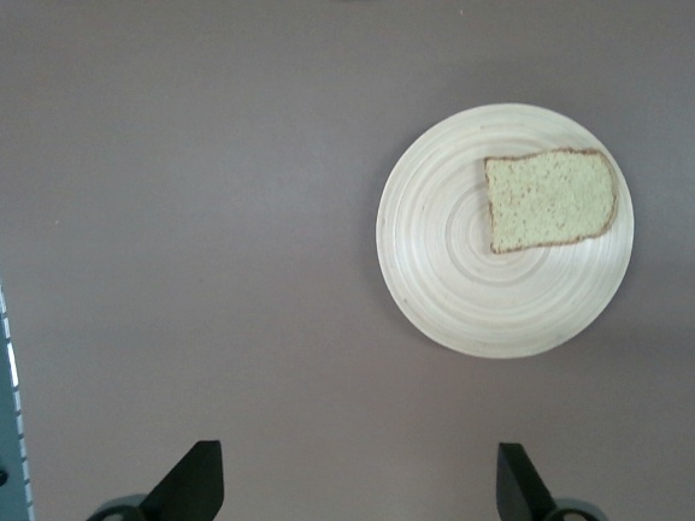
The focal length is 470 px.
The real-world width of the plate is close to 29.9 cm.
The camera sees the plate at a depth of 58.9 cm.
